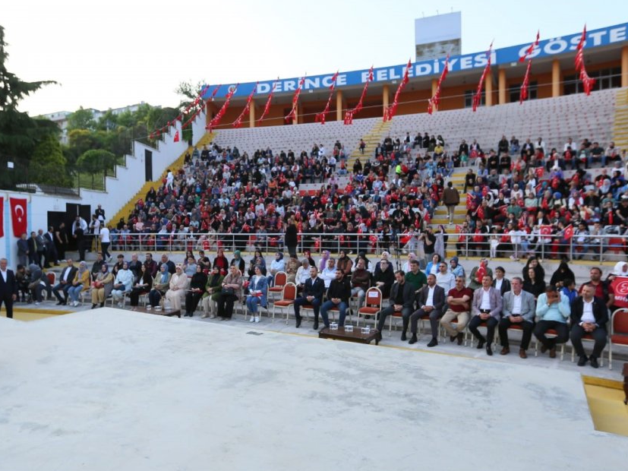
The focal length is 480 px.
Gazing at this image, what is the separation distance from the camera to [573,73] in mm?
28904

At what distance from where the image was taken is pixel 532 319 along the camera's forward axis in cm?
834

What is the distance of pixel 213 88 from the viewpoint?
32.8 m

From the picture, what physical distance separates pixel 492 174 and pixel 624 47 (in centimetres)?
1376

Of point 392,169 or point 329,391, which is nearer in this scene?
point 329,391

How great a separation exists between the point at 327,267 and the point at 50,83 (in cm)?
2187

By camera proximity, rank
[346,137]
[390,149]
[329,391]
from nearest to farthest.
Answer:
1. [329,391]
2. [390,149]
3. [346,137]

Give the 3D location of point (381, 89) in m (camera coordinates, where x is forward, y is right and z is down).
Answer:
(31.94, 4.31, -9.49)

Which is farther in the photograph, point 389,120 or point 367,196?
point 389,120

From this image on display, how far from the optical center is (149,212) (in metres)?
20.5

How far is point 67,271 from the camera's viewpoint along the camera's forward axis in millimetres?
13607

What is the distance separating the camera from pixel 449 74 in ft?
95.1

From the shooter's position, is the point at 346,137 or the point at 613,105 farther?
the point at 346,137

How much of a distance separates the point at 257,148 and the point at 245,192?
799 cm

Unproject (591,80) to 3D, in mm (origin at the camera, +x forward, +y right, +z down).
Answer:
(23666, 12747, -7191)

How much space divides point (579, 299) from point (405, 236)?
20.5ft

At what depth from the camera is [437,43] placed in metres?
38.3

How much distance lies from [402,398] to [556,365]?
457cm

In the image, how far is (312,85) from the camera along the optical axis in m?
31.5

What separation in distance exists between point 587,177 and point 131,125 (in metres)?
54.2

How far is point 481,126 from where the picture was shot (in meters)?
24.7

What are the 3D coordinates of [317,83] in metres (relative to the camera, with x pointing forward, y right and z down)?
(31.31, 0.14, -9.75)

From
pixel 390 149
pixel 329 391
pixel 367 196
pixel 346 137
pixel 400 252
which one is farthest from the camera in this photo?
pixel 346 137
